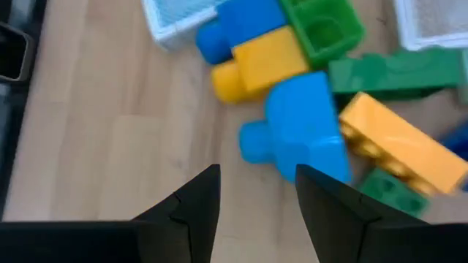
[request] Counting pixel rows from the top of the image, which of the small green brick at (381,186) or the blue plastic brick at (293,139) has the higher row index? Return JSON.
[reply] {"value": "the small green brick"}
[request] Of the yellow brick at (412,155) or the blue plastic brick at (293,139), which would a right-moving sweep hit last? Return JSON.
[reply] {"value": "the yellow brick"}
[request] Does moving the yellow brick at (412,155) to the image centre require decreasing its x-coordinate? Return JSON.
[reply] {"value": "yes"}
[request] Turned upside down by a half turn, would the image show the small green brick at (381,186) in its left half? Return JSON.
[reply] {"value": "yes"}
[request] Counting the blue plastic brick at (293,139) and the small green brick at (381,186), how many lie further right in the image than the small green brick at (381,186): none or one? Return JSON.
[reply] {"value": "none"}
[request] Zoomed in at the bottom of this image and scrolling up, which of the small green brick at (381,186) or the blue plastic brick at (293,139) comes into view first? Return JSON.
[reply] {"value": "the small green brick"}
